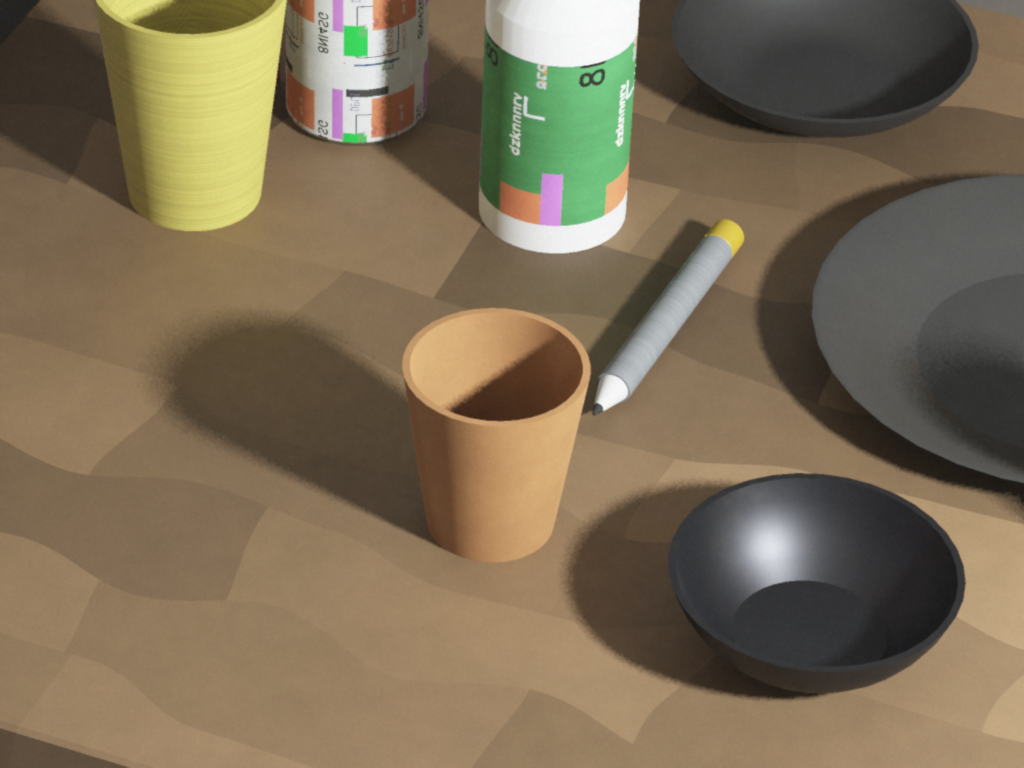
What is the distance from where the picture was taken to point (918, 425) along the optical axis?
1.60 meters

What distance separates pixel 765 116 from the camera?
69.01 inches

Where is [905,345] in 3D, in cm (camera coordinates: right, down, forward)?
(17.1, -1.7, 165.9)

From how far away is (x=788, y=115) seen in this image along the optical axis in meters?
1.75

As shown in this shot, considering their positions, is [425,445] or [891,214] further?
[891,214]

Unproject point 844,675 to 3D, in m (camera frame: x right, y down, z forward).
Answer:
(0.127, 0.111, 1.454)

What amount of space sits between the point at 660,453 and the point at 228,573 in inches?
7.69

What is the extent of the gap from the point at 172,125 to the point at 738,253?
261mm

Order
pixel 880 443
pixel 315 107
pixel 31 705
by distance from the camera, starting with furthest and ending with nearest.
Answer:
1. pixel 315 107
2. pixel 880 443
3. pixel 31 705

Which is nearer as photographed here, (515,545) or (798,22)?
(515,545)

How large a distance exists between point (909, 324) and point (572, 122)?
0.17m

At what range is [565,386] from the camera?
154.2cm

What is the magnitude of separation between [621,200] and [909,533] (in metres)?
0.26

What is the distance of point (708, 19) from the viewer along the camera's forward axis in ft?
6.00

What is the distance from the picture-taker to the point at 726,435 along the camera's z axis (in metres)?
1.62

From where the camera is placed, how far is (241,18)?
5.626 feet

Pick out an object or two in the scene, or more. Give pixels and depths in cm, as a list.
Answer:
- cup (494,464): 150.6 cm
- marker (667,315): 165.6 cm

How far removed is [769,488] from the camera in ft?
5.04
